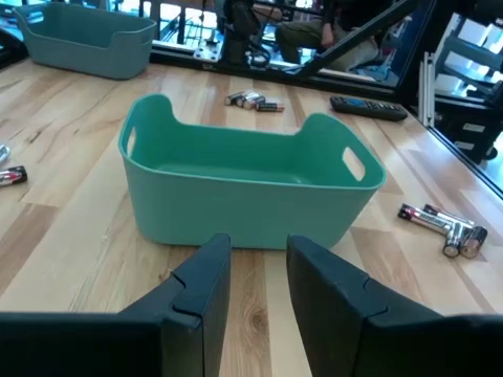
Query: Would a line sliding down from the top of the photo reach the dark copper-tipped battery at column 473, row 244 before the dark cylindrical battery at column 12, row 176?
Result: no
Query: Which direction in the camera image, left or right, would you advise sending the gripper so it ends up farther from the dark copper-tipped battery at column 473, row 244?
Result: left
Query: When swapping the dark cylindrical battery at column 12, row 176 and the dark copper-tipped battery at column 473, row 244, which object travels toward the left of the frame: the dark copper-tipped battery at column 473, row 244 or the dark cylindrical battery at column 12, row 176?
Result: the dark copper-tipped battery
